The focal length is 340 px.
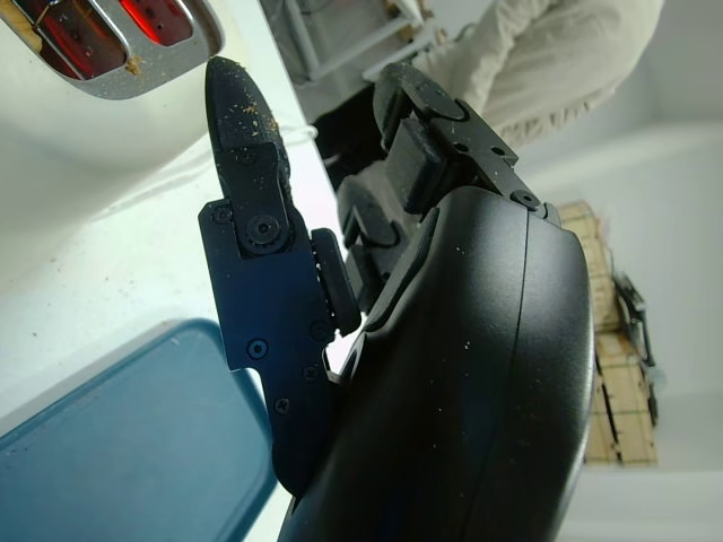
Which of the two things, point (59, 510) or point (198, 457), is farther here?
point (198, 457)

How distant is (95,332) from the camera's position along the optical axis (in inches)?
8.45

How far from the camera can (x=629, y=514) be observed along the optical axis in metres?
2.21

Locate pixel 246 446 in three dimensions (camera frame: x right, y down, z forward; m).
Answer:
(-0.084, 0.149, 0.277)

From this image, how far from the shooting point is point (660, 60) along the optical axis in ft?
7.33

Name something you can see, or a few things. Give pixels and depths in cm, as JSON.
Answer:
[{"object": "glow", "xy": [52, 40], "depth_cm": 10.7}]

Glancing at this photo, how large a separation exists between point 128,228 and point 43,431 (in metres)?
0.14

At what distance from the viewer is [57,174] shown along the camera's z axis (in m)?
0.09

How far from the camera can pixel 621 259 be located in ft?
7.60

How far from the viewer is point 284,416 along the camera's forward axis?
0.226 ft

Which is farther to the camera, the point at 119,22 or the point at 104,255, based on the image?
the point at 104,255

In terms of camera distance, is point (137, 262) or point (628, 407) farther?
point (628, 407)

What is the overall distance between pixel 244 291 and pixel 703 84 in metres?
3.31

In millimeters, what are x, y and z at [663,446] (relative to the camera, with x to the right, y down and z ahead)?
(2213, 1278, 2313)

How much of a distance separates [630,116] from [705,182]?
64.6 cm

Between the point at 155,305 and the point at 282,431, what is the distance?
0.738 feet

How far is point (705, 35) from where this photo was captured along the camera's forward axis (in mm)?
2043

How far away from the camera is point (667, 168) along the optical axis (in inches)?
85.49
